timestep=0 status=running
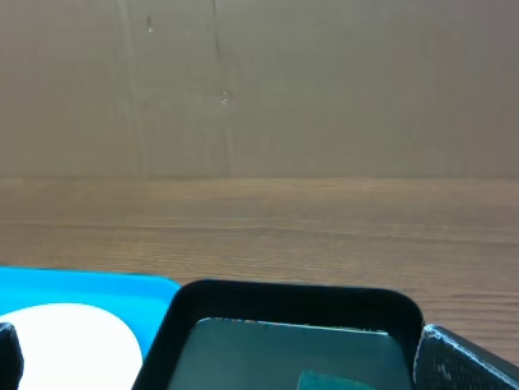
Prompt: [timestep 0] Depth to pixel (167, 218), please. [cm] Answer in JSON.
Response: {"result_cm": 54.4}

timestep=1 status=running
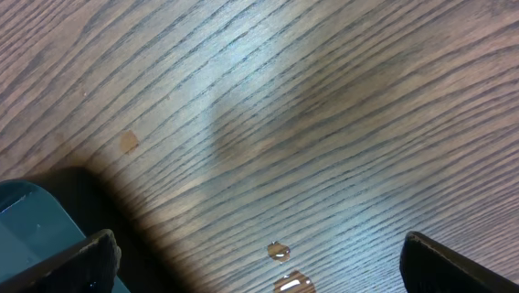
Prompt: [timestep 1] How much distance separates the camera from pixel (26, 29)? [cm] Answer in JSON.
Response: {"result_cm": 17.8}

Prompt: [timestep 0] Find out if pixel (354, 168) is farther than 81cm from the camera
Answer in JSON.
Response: {"result": false}

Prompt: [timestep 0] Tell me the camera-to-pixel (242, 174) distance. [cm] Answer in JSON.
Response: {"result_cm": 65.4}

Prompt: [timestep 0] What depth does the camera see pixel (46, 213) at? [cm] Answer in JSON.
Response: {"result_cm": 58.0}

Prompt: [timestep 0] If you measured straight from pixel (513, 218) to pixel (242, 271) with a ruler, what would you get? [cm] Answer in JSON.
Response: {"result_cm": 31.7}

